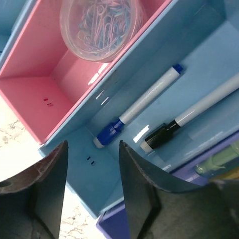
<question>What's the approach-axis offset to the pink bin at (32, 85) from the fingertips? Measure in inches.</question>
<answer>Approx. 3.0 in.</answer>
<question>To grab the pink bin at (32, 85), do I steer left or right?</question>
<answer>Left.</answer>
